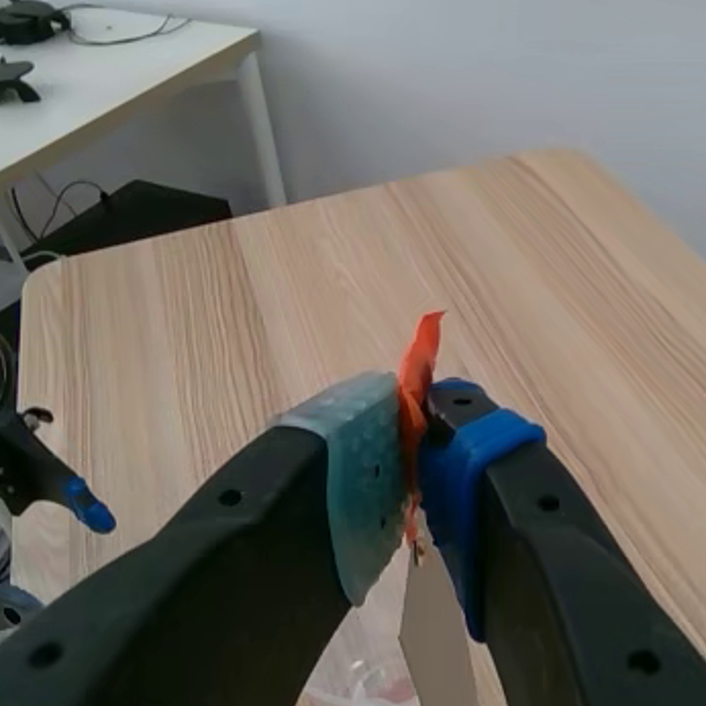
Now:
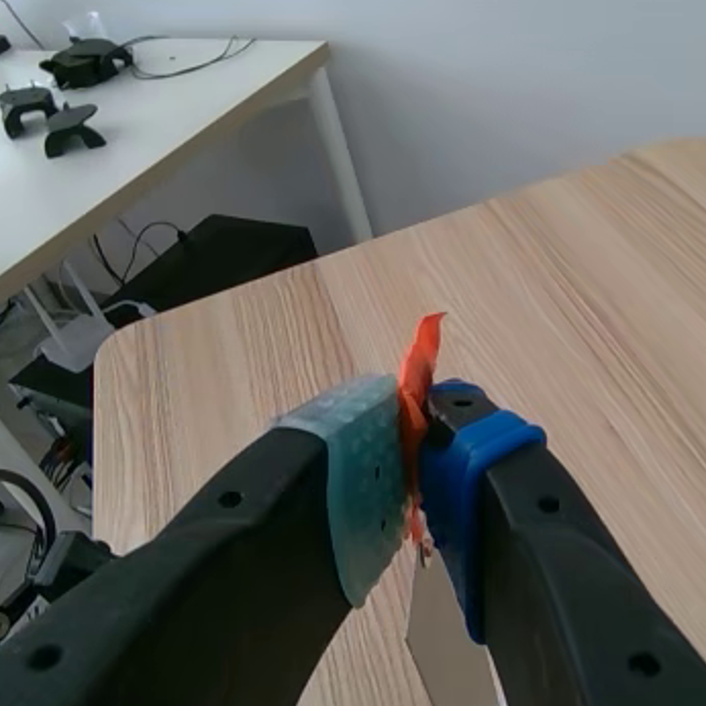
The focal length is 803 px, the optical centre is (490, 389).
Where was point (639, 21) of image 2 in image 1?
[537, 44]
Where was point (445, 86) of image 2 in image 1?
[365, 82]
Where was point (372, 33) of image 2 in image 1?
[301, 27]
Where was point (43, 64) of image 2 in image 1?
out of view
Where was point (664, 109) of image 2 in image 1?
[555, 123]
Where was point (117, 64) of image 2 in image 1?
[54, 26]
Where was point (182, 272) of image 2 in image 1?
[101, 228]
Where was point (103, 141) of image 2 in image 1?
[37, 97]
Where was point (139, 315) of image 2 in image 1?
[58, 266]
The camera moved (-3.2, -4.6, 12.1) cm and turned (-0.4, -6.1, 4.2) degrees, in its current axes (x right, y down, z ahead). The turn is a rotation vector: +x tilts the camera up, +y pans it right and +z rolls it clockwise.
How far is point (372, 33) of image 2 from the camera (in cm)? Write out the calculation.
Same point in image 1: (301, 27)
Lens distortion: small
Corrected for the turn = (301, 27) rotated by (0.4, 6.1, -4.2) degrees = (363, 39)
Shift in x = 363 - 372 = -9 px, too small to triangulate
Depth: about 109.3 cm
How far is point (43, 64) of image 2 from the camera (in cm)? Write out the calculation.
Same point in image 1: out of view, so can't triangulate
Depth: about 115.8 cm
